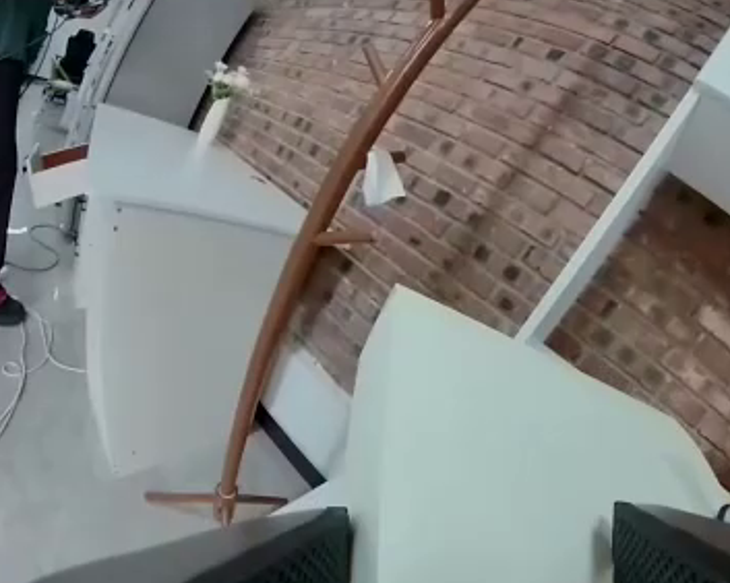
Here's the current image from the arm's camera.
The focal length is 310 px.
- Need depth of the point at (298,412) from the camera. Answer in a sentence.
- In this image, the depth of the point at (298,412) is roughly 1057 mm.
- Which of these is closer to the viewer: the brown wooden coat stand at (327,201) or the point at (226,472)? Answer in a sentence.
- Between the brown wooden coat stand at (327,201) and the point at (226,472), the lens is nearest to the brown wooden coat stand at (327,201).
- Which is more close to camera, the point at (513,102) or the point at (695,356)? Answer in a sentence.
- Between the point at (513,102) and the point at (695,356), the one closer to the camera is the point at (695,356).
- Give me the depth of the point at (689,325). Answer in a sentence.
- The z-distance from the camera to the point at (689,325) is 390 mm.
